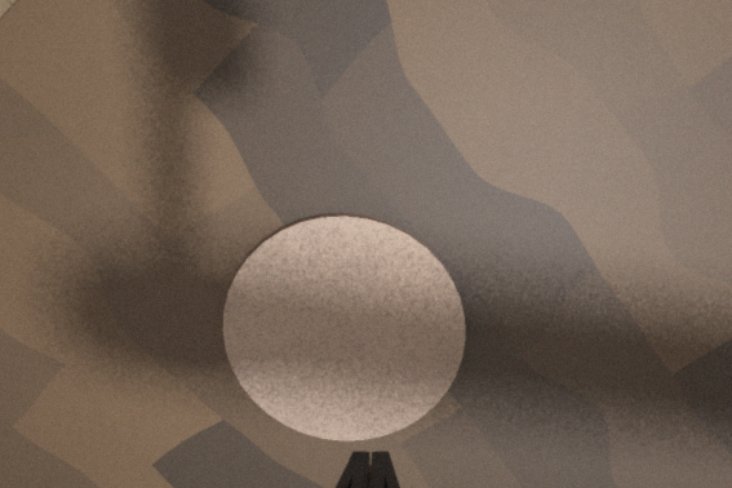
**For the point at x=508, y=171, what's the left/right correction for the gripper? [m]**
0.049 m right.

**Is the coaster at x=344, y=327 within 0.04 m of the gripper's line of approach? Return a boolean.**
True

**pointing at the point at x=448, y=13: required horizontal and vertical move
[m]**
0.025 m right and 0.128 m up.

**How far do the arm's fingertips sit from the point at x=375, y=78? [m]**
~0.127 m.

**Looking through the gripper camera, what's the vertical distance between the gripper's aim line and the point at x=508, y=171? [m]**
0.072 m up.

